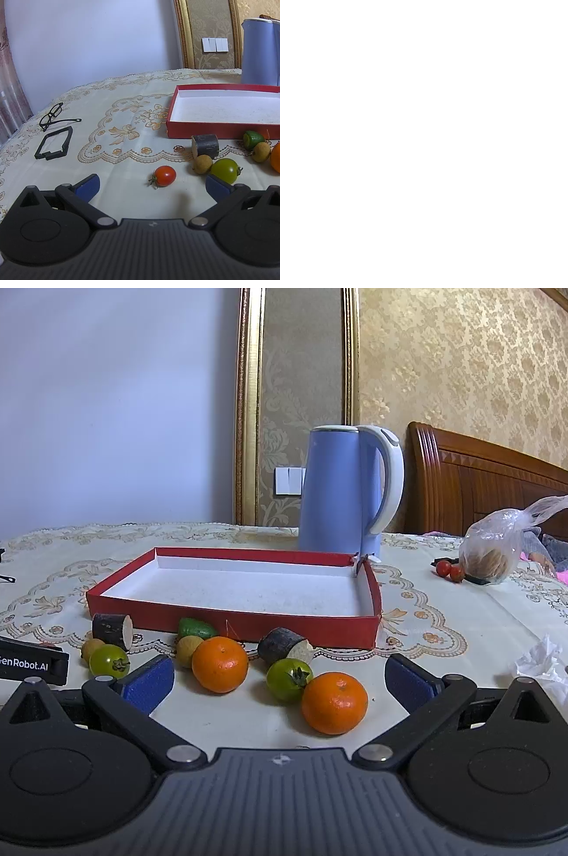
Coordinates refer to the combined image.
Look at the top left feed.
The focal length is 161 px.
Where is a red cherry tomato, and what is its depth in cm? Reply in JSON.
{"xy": [164, 175], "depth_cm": 19.1}
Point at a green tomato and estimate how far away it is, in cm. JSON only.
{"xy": [226, 170], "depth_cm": 16.8}
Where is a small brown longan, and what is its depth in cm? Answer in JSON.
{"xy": [203, 164], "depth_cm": 19.1}
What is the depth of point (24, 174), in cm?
24.9
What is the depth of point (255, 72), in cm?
38.8
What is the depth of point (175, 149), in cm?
25.3
